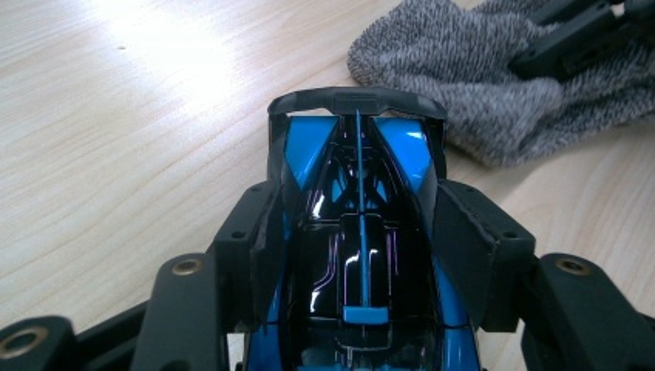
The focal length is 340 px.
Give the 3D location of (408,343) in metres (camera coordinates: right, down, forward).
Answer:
(0.020, 0.038, 0.081)

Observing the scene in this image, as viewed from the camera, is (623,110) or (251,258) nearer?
(251,258)

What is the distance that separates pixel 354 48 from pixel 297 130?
3.76 inches

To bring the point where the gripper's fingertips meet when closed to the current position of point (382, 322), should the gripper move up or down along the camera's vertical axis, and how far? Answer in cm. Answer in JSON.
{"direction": "down", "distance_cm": 2.5}

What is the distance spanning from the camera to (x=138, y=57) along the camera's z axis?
19.5 cm

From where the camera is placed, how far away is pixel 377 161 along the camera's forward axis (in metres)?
0.104

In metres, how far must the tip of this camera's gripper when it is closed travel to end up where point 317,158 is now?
0.022

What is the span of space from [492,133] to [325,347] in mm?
115

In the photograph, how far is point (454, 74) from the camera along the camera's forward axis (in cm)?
15.9

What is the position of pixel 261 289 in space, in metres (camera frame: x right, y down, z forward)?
(-0.014, 0.023, 0.073)

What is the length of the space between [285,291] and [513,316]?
2.06 inches

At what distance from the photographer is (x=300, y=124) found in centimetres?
11.5

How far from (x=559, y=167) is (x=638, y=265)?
0.050 meters

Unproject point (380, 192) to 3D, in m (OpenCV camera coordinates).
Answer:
(0.016, 0.002, 0.098)

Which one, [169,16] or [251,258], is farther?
[169,16]

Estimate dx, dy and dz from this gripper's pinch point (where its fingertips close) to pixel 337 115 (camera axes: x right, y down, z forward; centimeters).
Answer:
(-0.6, -3.2, 0.3)

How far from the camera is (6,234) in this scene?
13.1 centimetres

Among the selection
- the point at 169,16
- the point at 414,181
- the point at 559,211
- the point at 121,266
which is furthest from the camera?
the point at 169,16

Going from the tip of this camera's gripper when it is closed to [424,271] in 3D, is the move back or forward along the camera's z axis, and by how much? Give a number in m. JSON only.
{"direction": "back", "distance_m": 0.025}

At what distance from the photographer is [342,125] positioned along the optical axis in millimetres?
113

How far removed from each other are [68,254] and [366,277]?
0.385ft

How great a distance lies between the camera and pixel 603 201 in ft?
0.491

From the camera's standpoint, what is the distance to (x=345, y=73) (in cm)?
19.3

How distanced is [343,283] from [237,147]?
9.9 cm

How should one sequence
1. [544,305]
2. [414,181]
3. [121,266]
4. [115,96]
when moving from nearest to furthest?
[544,305], [414,181], [121,266], [115,96]

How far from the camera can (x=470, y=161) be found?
159 millimetres

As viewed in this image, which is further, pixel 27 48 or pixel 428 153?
pixel 27 48
